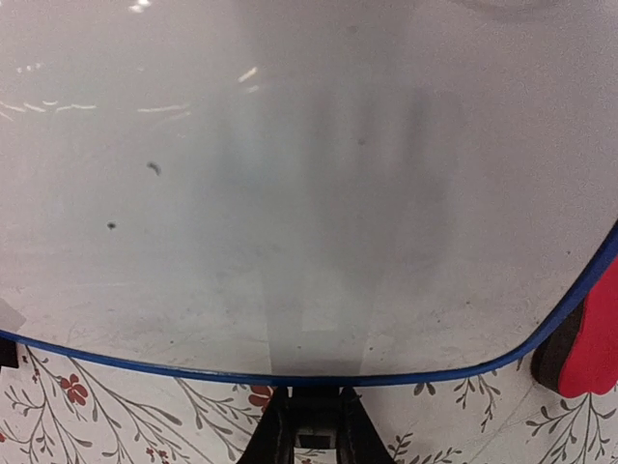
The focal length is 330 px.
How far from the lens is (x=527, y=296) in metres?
0.06

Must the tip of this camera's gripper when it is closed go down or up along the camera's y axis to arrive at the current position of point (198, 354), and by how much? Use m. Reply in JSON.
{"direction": "up", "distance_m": 0.018}

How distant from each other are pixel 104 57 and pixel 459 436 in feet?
0.48

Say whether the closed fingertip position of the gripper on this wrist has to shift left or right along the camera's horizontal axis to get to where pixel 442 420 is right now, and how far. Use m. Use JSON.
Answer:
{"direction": "right", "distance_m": 0.047}

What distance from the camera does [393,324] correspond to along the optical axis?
69 mm

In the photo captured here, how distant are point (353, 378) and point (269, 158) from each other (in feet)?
0.24

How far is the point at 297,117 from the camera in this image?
39 millimetres

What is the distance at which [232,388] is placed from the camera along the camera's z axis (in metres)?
0.10

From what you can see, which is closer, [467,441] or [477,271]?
[477,271]

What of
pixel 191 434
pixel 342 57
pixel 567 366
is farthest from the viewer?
pixel 191 434

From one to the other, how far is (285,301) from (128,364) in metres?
0.08

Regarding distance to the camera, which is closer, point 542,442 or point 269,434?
point 269,434

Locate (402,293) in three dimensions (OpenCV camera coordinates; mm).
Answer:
(18, 12, 61)

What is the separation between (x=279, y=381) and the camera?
0.09 m

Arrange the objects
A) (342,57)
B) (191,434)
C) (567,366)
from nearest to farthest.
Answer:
(342,57) → (567,366) → (191,434)

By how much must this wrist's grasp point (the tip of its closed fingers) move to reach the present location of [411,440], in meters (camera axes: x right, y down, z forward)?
(0.036, 0.025, 0.007)

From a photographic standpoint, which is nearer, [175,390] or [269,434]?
[269,434]

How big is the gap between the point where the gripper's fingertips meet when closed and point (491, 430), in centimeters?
7.5

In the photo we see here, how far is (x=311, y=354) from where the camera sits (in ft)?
0.26

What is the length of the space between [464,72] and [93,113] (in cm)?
4.9

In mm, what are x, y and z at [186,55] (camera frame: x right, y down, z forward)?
(-15, -20, 33)

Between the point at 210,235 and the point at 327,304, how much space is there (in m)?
0.03

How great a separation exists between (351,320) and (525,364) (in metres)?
0.09

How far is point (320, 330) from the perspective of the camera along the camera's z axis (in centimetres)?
7.1

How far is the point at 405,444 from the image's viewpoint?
0.330 feet

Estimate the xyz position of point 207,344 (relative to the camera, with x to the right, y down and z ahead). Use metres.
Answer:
(-0.027, 0.030, 0.079)

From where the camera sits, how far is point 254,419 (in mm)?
103
